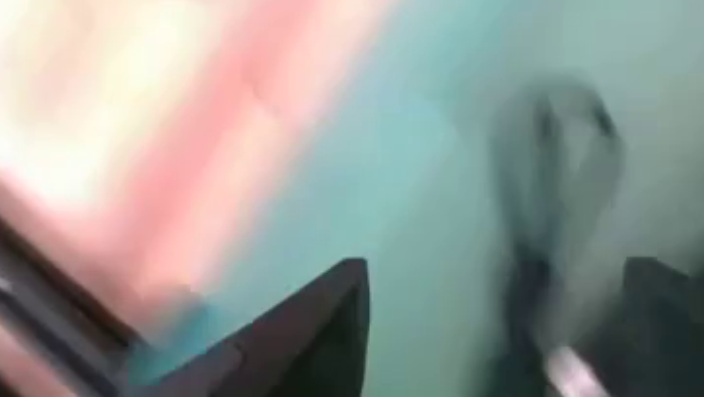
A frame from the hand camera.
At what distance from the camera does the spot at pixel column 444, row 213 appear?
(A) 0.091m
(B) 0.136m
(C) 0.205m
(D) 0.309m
C
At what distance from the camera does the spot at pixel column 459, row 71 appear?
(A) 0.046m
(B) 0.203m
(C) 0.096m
B
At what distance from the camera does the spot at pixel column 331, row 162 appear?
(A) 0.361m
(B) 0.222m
B
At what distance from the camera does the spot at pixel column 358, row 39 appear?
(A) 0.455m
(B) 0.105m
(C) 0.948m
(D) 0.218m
D
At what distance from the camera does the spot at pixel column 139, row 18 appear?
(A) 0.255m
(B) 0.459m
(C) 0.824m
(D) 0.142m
A
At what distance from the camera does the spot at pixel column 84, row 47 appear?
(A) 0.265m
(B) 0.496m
A
